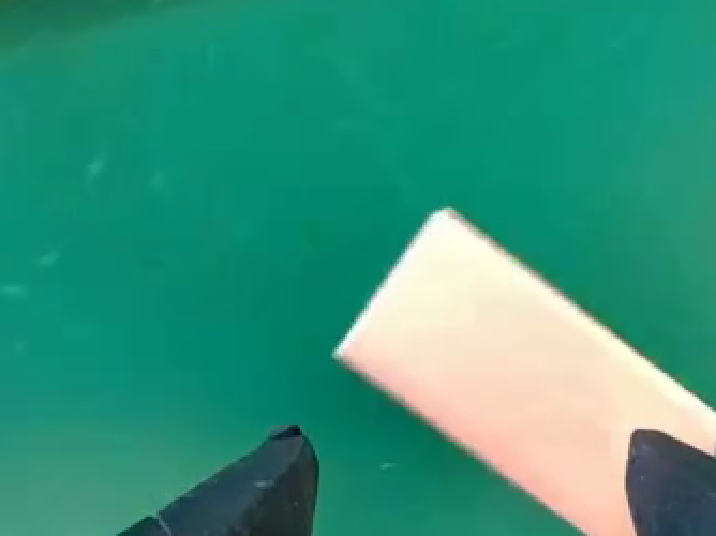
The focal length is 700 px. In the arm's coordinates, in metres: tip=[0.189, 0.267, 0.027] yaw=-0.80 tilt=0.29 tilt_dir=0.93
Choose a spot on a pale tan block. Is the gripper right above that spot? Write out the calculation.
Pale tan block: at (534, 408)
Where the gripper would land: (471, 436)
Gap right in the picture ≈ 0.012 m
Gap up in the picture ≈ 0.005 m
Picture right, in the arm's axes = (cos(yaw), sin(yaw)) = (cos(-0.80), sin(-0.80)) = (0.697, -0.717)
Picture up, in the arm's axes = (-sin(yaw), cos(yaw)) = (0.717, 0.697)
Move = gap right × picture right + gap up × picture up = 0.012 × (0.697, -0.717) + 0.005 × (0.717, 0.697) = (0.012, -0.005) m
Target = tip + move = (0.189, 0.267) + (0.012, -0.005) = (0.201, 0.262) m
Length of the move = √(0.012² + (-0.005)²) = 0.013 m
Lined up (within 0.02 m)? 0.013 < 0.02, so yes
